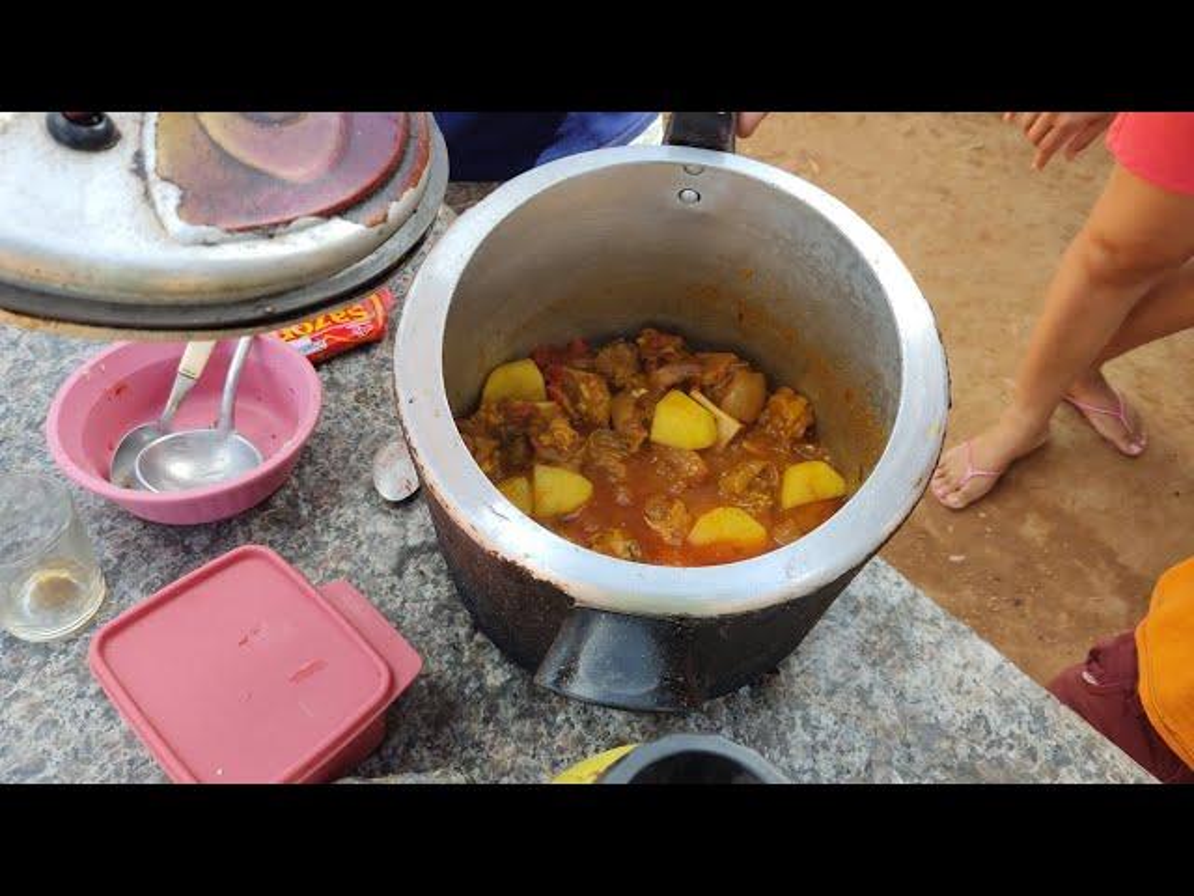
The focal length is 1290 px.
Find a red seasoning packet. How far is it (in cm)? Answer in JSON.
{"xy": [340, 327], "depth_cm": 83.8}
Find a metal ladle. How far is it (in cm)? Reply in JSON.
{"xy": [202, 445], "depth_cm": 77.4}
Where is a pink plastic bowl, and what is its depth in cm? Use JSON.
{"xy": [142, 402], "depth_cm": 77.1}
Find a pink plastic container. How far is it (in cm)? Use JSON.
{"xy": [252, 672], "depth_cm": 66.2}
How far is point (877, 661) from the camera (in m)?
0.76
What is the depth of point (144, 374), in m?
0.76
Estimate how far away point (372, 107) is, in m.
0.49
